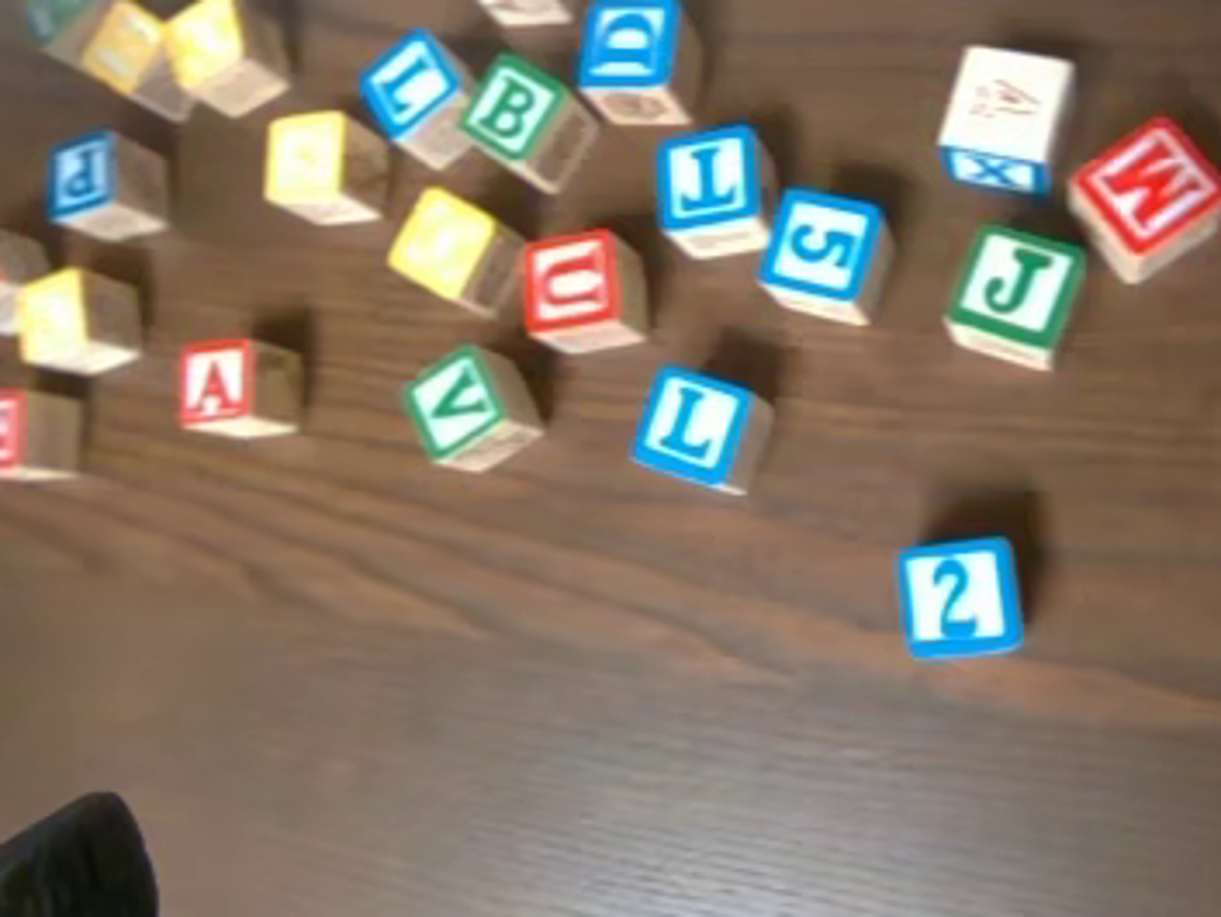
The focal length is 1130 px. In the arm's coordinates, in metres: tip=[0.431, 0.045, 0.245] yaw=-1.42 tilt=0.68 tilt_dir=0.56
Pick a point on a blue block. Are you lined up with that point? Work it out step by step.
Blue block: pixel (956, 576)
Going straight down, the gripper lands at: (944, 719)
Error right in the image ≈ 0.007 m
Error up in the image ≈ 0.039 m
Image right, in the arm's axes = (cos(yaw), sin(yaw)) = (cos(-1.42), sin(-1.42)) = (0.150, -0.989)
Image up, in the arm's axes = (-sin(yaw), cos(yaw)) = (0.989, 0.150)
Move = error right × image right + error up × image up = 0.007 × (0.150, -0.989) + 0.039 × (0.989, 0.150) = (0.040, -0.001) m
Target = tip + move = (0.431, 0.045) + (0.040, -0.001) = (0.471, 0.044) m
Distance to move = √(0.040² + (-0.001)²) = 0.040 m
Lined up (within 0.02 m)? 0.040 ≥ 0.02, so no
